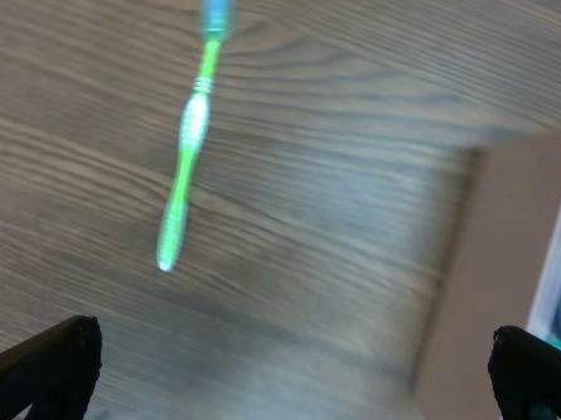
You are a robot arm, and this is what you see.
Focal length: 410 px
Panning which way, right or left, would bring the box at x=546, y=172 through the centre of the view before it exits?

right

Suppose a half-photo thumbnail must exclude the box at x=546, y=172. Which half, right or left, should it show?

left

